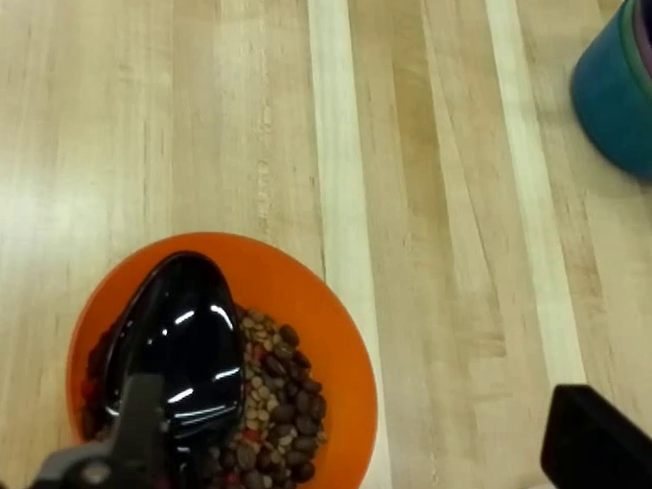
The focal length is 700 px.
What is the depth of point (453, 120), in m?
0.407
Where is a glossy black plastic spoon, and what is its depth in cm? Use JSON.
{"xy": [174, 341], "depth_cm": 24.7}
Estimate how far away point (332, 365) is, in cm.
28.6
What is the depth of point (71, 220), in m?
0.299
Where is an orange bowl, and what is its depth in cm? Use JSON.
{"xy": [277, 287], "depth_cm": 28.6}
